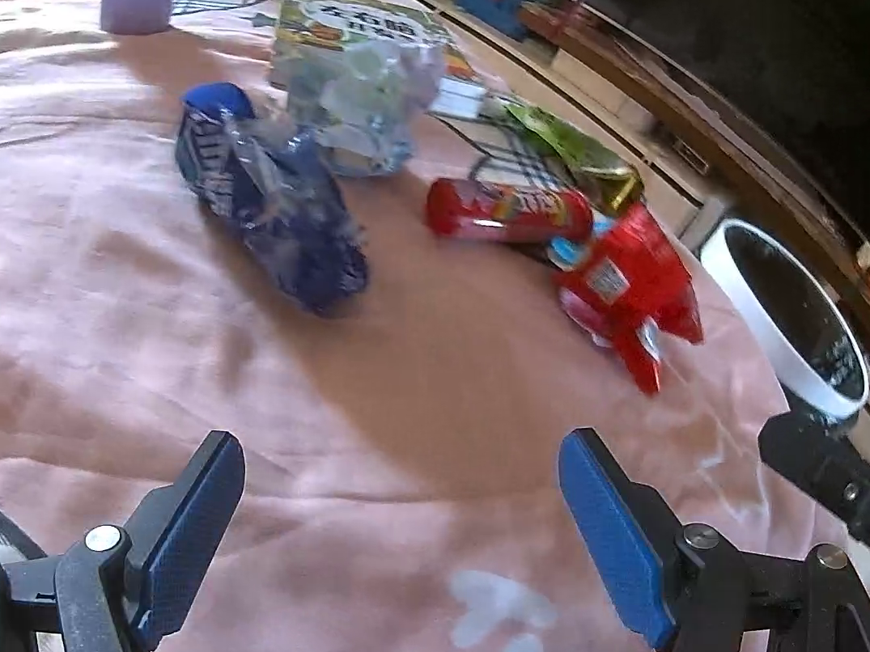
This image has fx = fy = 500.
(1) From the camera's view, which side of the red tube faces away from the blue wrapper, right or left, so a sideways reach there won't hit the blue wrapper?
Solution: right
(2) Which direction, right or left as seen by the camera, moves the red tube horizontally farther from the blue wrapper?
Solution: right
